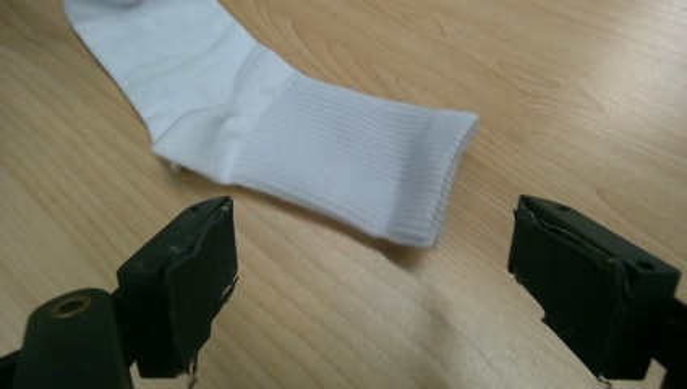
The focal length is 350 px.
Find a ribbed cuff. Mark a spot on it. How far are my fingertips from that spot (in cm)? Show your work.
Where the fingertips would meet: at (370, 214), depth ~ 11.2 cm
Ribbed cuff: at (405, 170), depth ~ 16.6 cm
Ahead = object depth - fingertip depth = 16.6 - 11.2 = 5.4 cm
Right of the fingertips ~ 2.1 cm
Down from the fingertips ~ -1.7 cm
Straight-line distance = sqrt(ahead**2 + right**2 + down**2) = sqrt(5.4**2 + 2.1**2 + (-1.7)**2) = 6.0 cm
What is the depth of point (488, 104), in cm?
19.5
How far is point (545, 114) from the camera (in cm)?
19.1
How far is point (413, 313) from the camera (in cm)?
14.6
